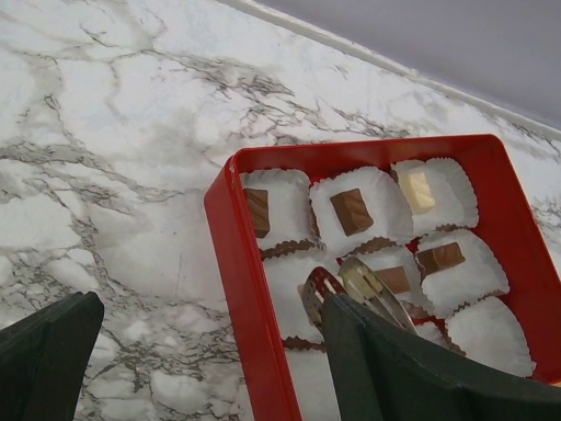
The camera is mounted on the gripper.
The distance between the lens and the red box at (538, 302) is 34 cm.
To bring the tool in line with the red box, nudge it right.
